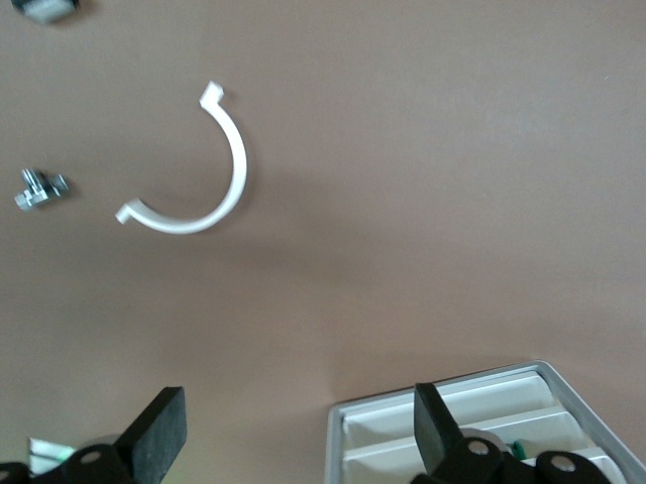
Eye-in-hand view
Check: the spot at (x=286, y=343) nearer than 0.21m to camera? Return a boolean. False
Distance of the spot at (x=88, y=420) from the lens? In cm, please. I'd say 56.6cm.
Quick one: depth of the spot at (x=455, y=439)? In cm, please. I'd estimate 11.3cm.
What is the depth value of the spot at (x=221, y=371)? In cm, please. It's 52.8cm away.
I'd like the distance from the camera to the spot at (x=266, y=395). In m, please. About 0.534m.
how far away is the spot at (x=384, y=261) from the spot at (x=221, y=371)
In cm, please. Somewhere around 26.6cm.
